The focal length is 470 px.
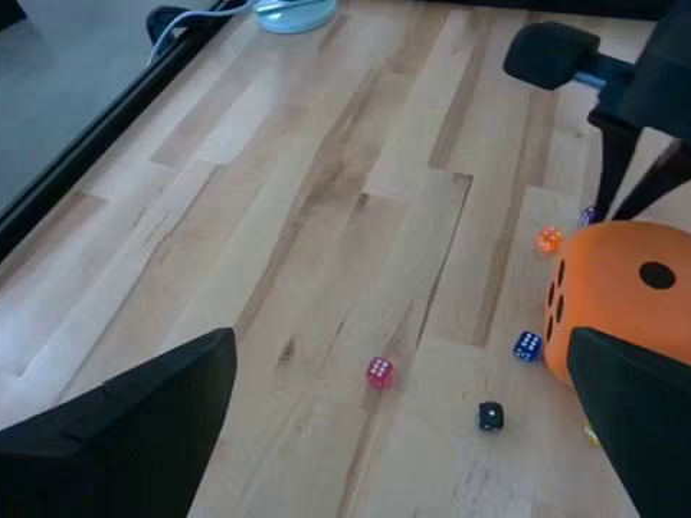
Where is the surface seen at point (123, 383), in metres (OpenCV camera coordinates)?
(-0.036, 0.020, 0.077)

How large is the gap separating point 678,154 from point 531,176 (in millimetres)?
154

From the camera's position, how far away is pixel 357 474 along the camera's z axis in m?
0.272

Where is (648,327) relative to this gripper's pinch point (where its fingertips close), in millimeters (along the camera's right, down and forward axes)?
(137, 14, 116)

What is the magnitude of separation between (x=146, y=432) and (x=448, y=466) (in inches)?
9.29

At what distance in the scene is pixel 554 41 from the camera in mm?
244

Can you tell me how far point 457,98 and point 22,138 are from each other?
222.0cm

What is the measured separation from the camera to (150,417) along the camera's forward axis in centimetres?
7.2

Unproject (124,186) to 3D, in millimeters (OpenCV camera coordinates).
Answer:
(-207, -68, 444)

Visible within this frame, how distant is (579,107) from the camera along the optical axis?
1.410 feet

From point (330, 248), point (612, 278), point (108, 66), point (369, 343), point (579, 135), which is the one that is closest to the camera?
point (612, 278)

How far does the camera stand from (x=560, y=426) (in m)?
0.271

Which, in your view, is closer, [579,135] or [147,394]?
[147,394]

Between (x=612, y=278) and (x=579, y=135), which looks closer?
(x=612, y=278)

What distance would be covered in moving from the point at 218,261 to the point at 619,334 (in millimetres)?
285

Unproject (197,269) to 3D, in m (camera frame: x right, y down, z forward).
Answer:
(-0.117, 0.009, 0.375)

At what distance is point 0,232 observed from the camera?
1.327 ft

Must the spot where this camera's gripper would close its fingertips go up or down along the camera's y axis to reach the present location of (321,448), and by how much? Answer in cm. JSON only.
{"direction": "down", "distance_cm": 9.5}

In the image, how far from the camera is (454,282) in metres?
0.339

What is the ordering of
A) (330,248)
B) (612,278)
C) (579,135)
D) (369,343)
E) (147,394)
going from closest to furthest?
(147,394), (612,278), (369,343), (330,248), (579,135)

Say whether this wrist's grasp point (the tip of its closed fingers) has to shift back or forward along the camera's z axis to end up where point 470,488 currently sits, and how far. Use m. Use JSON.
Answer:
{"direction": "forward", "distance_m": 0.150}

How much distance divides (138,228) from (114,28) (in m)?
2.637

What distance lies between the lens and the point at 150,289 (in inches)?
14.54

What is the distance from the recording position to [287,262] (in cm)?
36.9

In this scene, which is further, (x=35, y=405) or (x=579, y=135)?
(x=579, y=135)

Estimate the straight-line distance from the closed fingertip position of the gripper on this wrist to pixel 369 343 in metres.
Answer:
0.214

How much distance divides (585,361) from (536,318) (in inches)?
9.00
